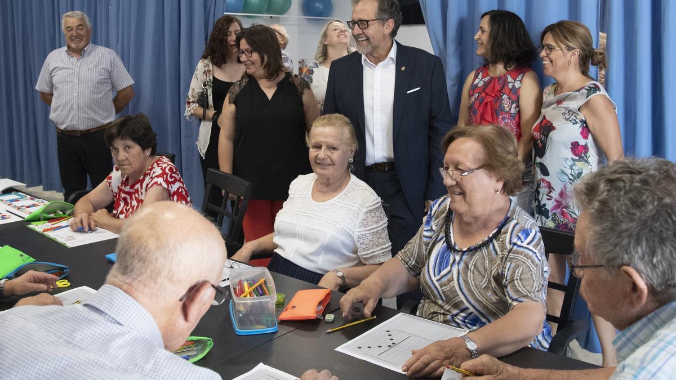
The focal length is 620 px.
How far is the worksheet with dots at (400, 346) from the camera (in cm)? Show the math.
Endpoints: (335, 349), (467, 331)
Actual size ≈ 36.2 cm
Size in the image = √((467 - 335)² + (349 - 331)²) = 133 px
Depth = focal length · actual size / size in the image = 620 · 36.2 / 133 = 168.8 cm
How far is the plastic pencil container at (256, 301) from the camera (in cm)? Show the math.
Endpoints: (253, 267), (253, 335)
Actual size ≈ 19.4 cm
Size in the image = 335 - 267 = 68 px
Depth = focal length · actual size / size in the image = 620 · 19.4 / 68 = 176.9 cm
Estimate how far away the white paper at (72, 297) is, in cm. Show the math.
Endpoints: (60, 300), (95, 290)
Actual size ≈ 11.7 cm
Size in the image = √((95 - 60)² + (300 - 290)²) = 36 px
Depth = focal length · actual size / size in the image = 620 · 11.7 / 36 = 201.5 cm
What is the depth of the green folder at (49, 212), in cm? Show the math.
Endpoints: (24, 219), (73, 210)
Actual size ≈ 24.2 cm
Size in the image = √((73 - 24)² + (219 - 210)²) = 50 px
Depth = focal length · actual size / size in the image = 620 · 24.2 / 50 = 300.1 cm
